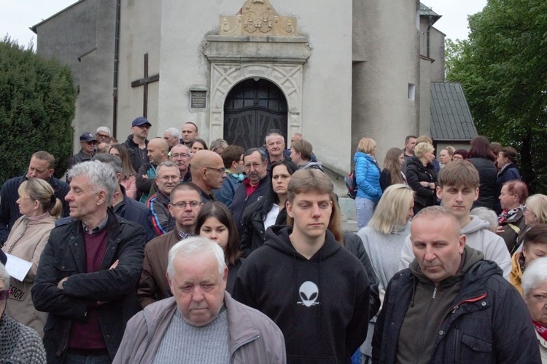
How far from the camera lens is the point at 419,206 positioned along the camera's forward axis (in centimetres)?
1090

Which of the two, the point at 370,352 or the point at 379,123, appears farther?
the point at 379,123

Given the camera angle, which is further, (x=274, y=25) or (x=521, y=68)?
(x=521, y=68)

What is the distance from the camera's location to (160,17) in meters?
17.7

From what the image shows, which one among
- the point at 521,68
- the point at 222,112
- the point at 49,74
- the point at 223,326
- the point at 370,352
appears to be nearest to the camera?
the point at 223,326

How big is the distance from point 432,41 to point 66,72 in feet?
85.1

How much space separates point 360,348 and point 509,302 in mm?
1856

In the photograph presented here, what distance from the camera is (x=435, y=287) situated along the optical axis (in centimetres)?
400

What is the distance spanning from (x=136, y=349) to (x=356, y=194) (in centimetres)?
832

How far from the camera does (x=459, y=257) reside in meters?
3.95

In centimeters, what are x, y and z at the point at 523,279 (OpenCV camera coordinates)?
(156, 61, 432)

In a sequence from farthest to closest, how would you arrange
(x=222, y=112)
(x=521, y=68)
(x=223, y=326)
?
1. (x=521, y=68)
2. (x=222, y=112)
3. (x=223, y=326)

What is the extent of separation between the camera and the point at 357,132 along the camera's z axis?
19.1m

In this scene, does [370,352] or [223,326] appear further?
[370,352]

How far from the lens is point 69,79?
524 inches

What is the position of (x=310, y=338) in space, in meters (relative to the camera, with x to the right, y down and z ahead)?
(0.22, 0.95, 4.20)

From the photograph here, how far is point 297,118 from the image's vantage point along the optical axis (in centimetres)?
1694

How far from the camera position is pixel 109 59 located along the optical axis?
2173 centimetres

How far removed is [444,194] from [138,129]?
22.4 feet

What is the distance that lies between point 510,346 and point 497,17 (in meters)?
28.6

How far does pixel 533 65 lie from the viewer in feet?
86.2

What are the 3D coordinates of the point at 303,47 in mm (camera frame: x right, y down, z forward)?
(725, -3301, 17000)

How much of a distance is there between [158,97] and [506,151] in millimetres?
9136
